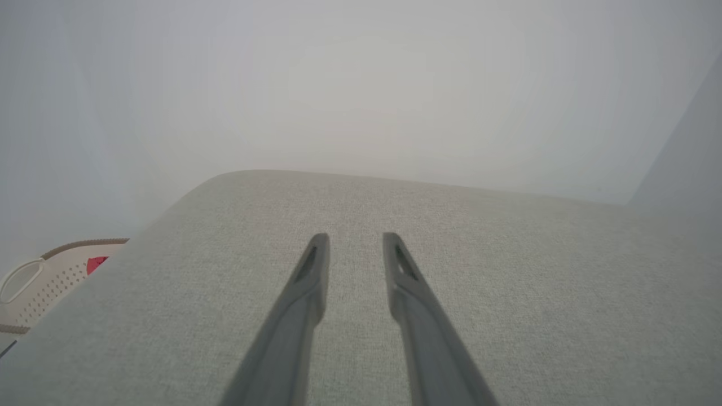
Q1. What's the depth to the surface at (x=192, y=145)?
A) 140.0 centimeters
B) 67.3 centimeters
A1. B)

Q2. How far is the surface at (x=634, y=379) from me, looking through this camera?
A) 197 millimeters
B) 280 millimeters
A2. A)

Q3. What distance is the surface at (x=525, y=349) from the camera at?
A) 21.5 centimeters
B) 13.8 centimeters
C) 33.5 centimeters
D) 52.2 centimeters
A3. A)

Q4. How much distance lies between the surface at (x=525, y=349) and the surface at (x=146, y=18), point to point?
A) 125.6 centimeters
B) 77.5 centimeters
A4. B)

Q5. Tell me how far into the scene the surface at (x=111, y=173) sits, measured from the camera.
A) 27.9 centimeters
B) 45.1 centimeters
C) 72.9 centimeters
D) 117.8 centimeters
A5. C)

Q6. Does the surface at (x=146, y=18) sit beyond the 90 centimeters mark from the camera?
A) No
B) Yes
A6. A)

